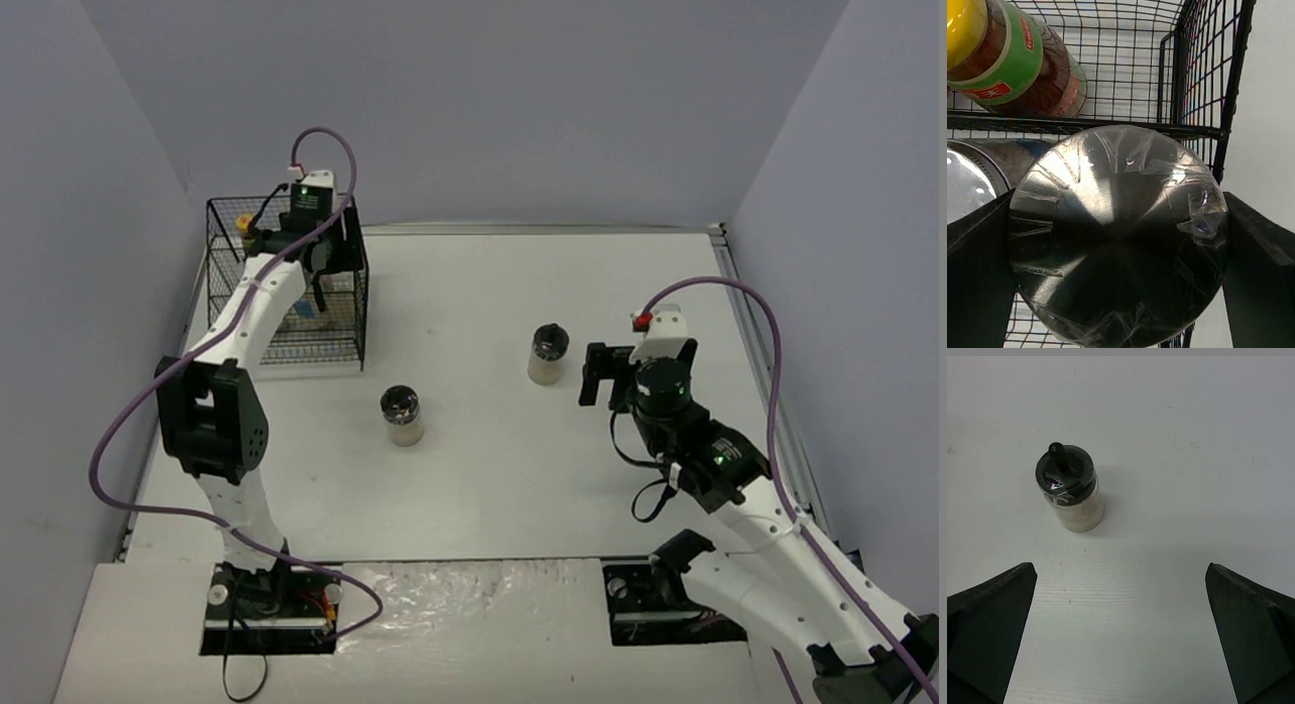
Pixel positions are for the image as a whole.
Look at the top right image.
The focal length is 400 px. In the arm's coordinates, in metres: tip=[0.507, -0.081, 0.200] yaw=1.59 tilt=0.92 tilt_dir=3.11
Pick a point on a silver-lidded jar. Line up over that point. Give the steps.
Silver-lidded jar: pixel (1115, 238)
Where the gripper would land: (1121, 198)
Offset right in the picture ≈ -0.002 m
Offset up in the picture ≈ -0.007 m
Picture right, in the arm's axes = (cos(yaw), sin(yaw)) = (cos(1.59), sin(1.59)) = (-0.019, 1.000)
Picture up, in the arm's axes = (-sin(yaw), cos(yaw)) = (-1.000, -0.019)
Move = offset right × picture right + offset up × picture up = -0.002 × (-0.019, 1.000) + (-0.007) × (-1.000, -0.019) = (0.007, -0.002) m
New position = tip + move = (0.507, -0.081) + (0.007, -0.002) = (0.514, -0.083) m
Length of the move = √(0.007² + (-0.002)²) = 0.007 m
Lined up already (within 0.02 m)? 0.007 < 0.02, so yes
